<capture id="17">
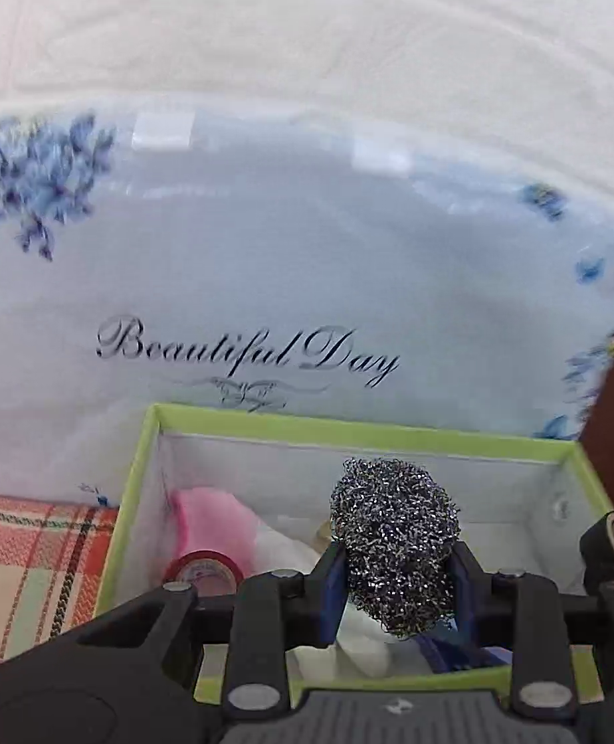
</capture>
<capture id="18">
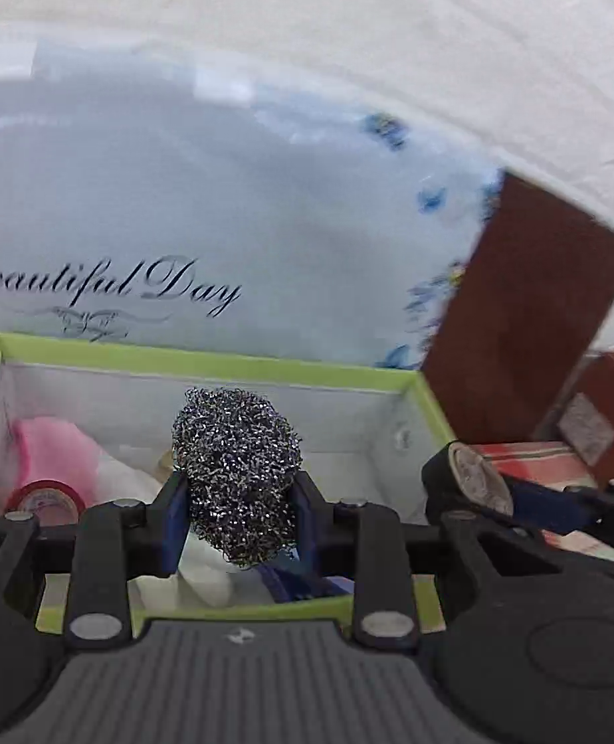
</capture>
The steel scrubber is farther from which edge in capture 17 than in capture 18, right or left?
left
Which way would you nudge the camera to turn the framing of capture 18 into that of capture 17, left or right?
left
